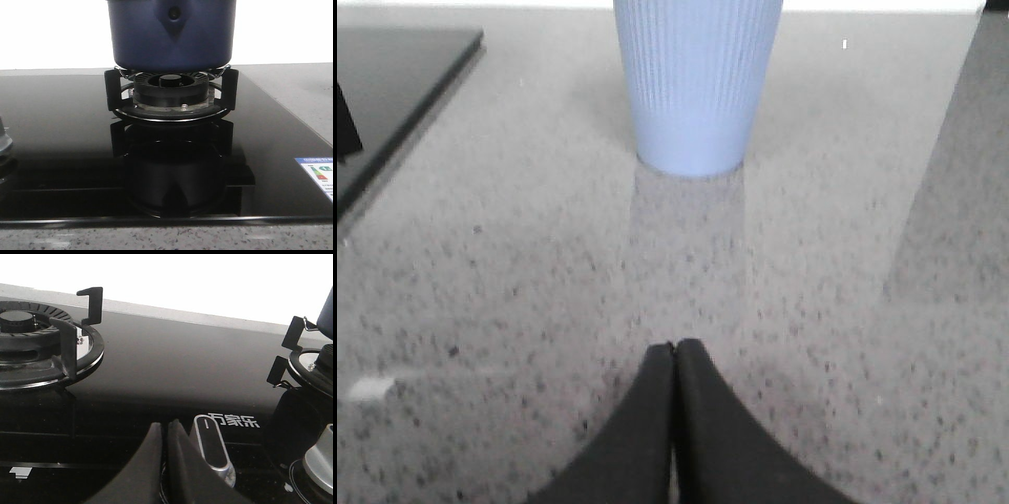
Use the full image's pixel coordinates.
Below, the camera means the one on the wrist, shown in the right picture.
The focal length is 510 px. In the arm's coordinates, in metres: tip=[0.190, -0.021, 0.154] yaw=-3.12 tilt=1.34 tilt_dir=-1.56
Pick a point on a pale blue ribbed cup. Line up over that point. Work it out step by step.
Pale blue ribbed cup: pixel (696, 85)
Going straight down, the gripper lands at: (679, 463)
Gap right in the image ≈ 0.011 m
Gap up in the image ≈ 0.139 m
Image right, in the arm's axes = (cos(yaw), sin(yaw)) = (cos(-3.12), sin(-3.12)) = (-1.000, -0.022)
Image up, in the arm's axes = (-sin(yaw), cos(yaw)) = (0.022, -1.000)
Move = gap right · image right + gap up · image up = 0.011 · (-1.000, -0.022) + 0.139 · (0.022, -1.000) = (-0.008, -0.139) m
New position = tip + move = (0.190, -0.021) + (-0.008, -0.139) = (0.182, -0.160) m
Length of the move = √((-0.008)² + (-0.139)²) = 0.139 m
Lined up before the move (within 0.02 m)? 0.139 ≥ 0.02, so no
